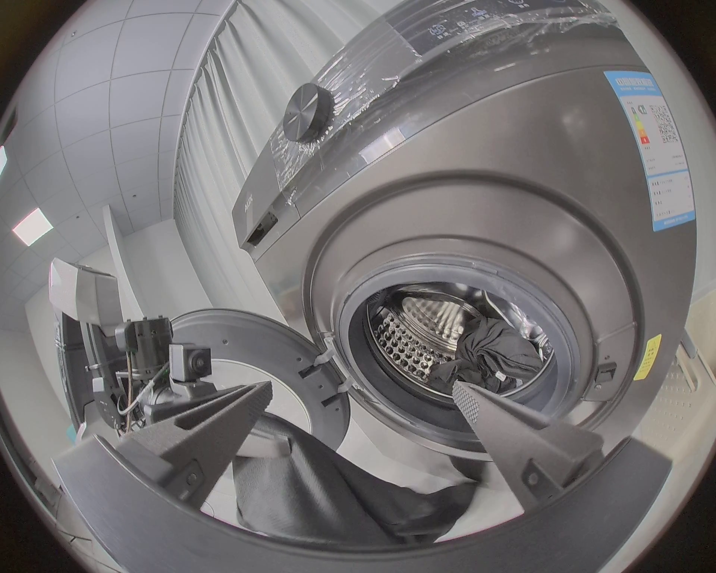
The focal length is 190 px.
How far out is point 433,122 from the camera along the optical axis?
0.335 feet

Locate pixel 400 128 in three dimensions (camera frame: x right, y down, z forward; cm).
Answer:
(3.1, -11.5, 11.5)

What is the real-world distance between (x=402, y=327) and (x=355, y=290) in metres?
0.38

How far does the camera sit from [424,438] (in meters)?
0.30

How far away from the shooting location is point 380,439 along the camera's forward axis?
0.43 m

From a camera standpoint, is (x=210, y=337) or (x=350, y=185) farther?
(x=210, y=337)

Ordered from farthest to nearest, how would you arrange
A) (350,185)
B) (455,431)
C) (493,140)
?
1. (455,431)
2. (350,185)
3. (493,140)

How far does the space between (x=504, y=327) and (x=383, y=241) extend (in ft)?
1.22

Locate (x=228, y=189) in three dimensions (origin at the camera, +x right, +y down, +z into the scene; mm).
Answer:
(-997, -743, 1224)

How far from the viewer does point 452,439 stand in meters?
0.26

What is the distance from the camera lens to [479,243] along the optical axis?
0.14m

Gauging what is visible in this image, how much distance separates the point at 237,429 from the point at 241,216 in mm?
348

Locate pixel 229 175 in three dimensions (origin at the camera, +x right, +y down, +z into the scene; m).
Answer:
(-0.937, -0.805, 1.139)

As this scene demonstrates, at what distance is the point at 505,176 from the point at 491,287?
0.09 metres

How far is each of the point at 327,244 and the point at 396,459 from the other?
2.068ft

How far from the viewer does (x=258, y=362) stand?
293 millimetres

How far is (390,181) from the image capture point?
0.467 feet

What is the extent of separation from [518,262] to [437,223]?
0.07 m

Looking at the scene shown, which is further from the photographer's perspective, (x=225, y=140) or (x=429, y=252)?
(x=225, y=140)

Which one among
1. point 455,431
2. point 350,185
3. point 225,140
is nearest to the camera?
point 350,185

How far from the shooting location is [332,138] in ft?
0.46

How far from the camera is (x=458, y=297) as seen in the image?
0.45 metres
